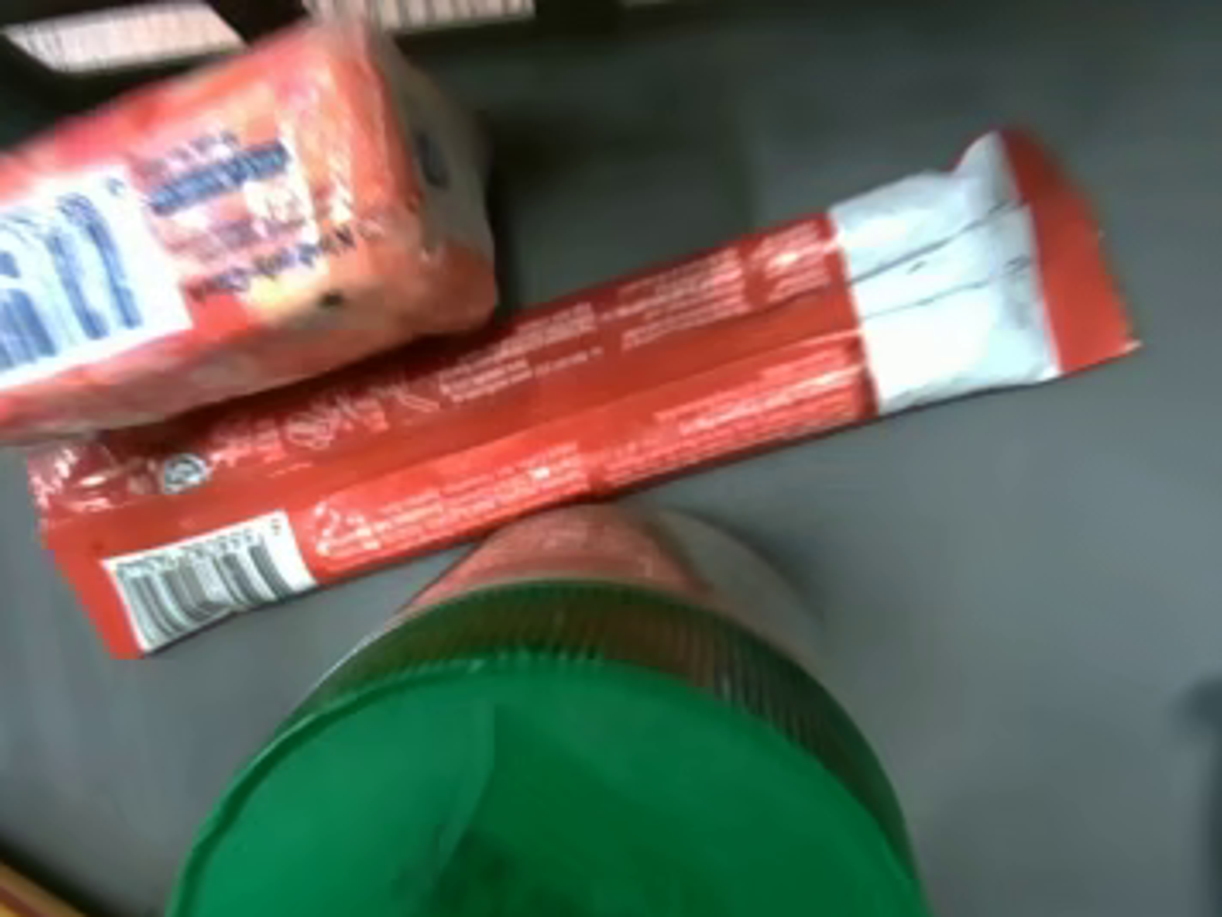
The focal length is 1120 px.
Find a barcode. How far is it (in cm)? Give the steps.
Position in the image: (211, 578)
Edges: (195, 537), (226, 617)
Span in the image = √((226 − 195)² + (617 − 537)²) = 86 px
Actual span ≈ 1.3 cm
Distance from the camera = focal length × actual span ÷ span in the image = 1120 × 1.3 ÷ 86 = 16.9 cm
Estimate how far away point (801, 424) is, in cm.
15.4
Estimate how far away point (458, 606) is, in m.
0.101
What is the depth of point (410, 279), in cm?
11.1
